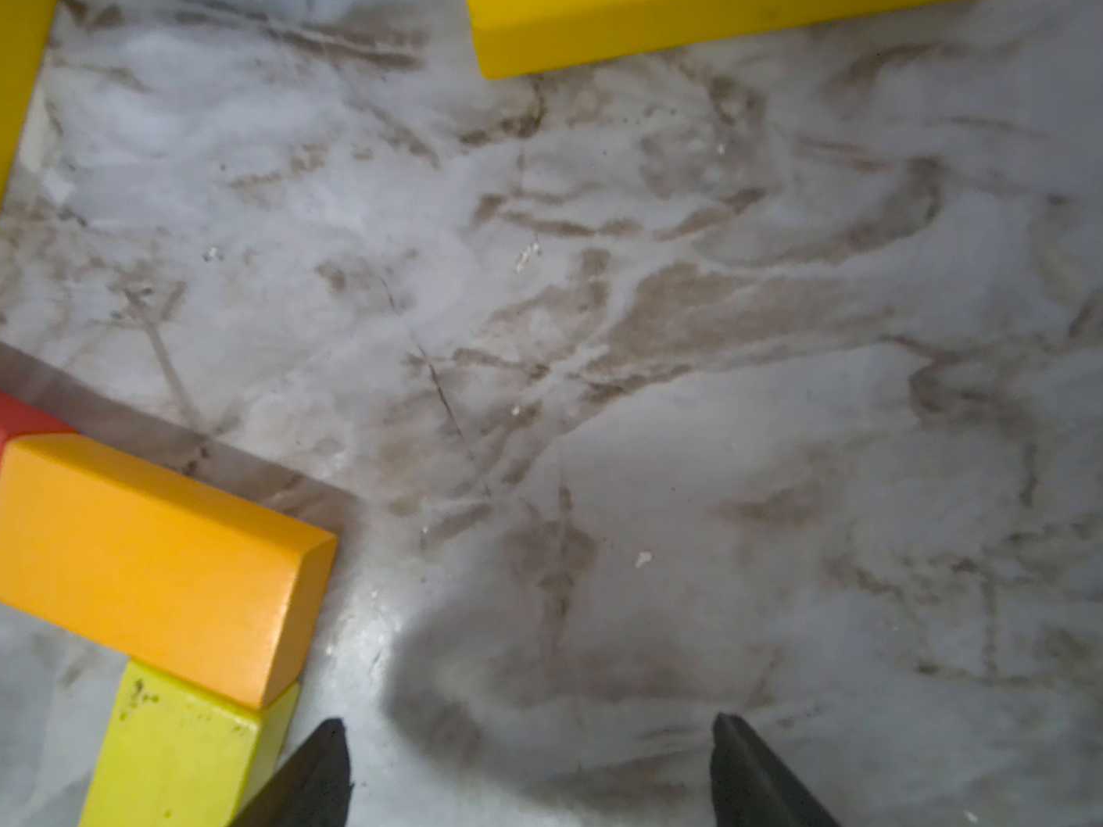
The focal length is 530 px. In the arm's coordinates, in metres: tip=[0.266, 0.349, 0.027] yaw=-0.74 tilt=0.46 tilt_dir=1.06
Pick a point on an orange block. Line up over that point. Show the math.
Orange block: at (151, 564)
Where the gripper would land: (542, 717)
Gap right in the picture ~ -0.069 m
Gap up in the picture ~ 0.030 m
Picture right, in the arm's axes = (cos(yaw), sin(yaw)) = (cos(-0.74), sin(-0.74)) = (0.738, -0.674)
Picture up, in the arm's axes = (-sin(yaw), cos(yaw)) = (0.674, 0.738)
Move = gap right * picture right + gap up * picture up = -0.069 * (0.738, -0.674) + 0.030 * (0.674, 0.738) = (-0.031, 0.069) m
New position = tip + move = (0.266, 0.349) + (-0.031, 0.069) = (0.235, 0.418) m
Length of the move = sqrt((-0.031)**2 + 0.069**2) = 0.076 m
Already lined up (within 0.02 m)? 0.076 >= 0.02, so no
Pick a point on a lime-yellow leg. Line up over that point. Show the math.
Lime-yellow leg: at (159, 791)
Where the gripper would land: (542, 717)
Gap right in the picture ~ -0.071 m
Gap up in the picture ~ -0.011 m
Picture right, in the arm's axes = (cos(yaw), sin(yaw)) = (cos(-0.74), sin(-0.74)) = (0.738, -0.674)
Picture up, in the arm's axes = (-sin(yaw), cos(yaw)) = (0.674, 0.738)
Move = gap right * picture right + gap up * picture up = -0.071 * (0.738, -0.674) + (-0.011) * (0.674, 0.738) = (-0.060, 0.040) m
New position = tip + move = (0.266, 0.349) + (-0.060, 0.040) = (0.206, 0.389) m
Length of the move = sqrt((-0.060)**2 + 0.040**2) = 0.072 m
Already lined up (within 0.02 m)? 0.072 >= 0.02, so no
